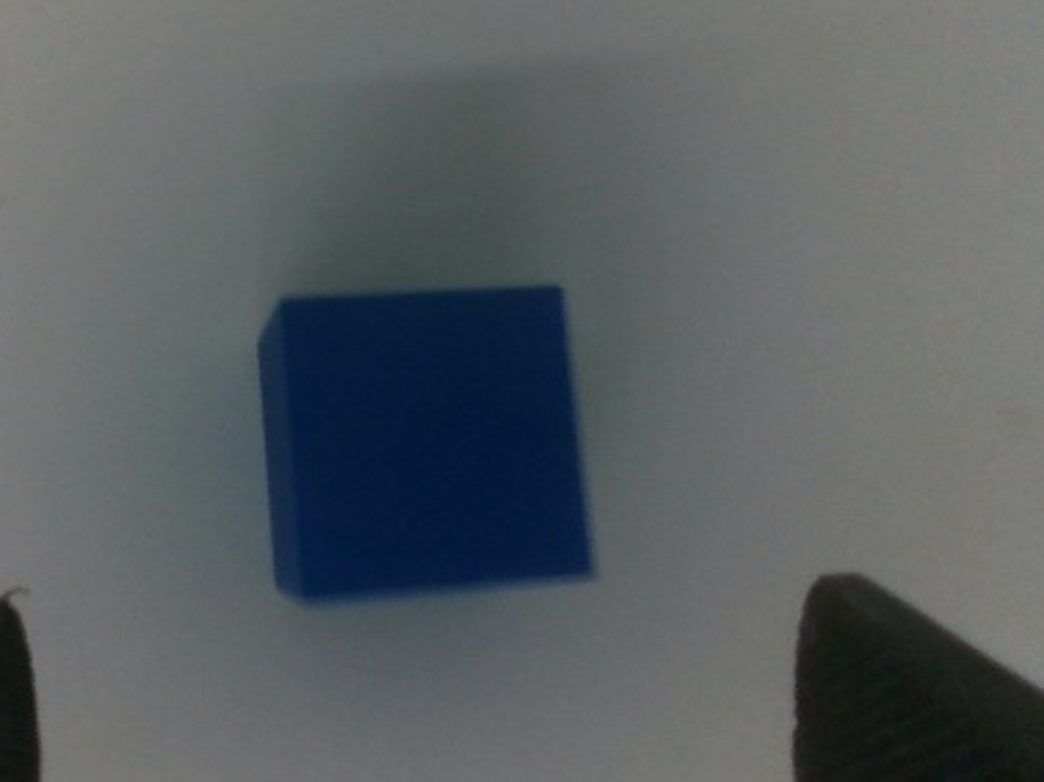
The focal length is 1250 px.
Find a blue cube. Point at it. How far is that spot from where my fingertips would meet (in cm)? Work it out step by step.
Where the fingertips would meet: at (425, 666), depth ≈ 11.9 cm
Blue cube: at (418, 402), depth ≈ 20.3 cm
Ahead = object depth − fingertip depth = 20.3 − 11.9 = 8.4 cm
Right of the fingertips ≈ 0.1 cm
Down from the fingertips ≈ -2.3 cm
Distance = √(ahead² + right² + down²) = √(8.4² + 0.1² + (-2.3)²) = 8.7 cm
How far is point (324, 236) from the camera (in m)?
0.256
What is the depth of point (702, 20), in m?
0.275
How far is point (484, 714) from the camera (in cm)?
24.7
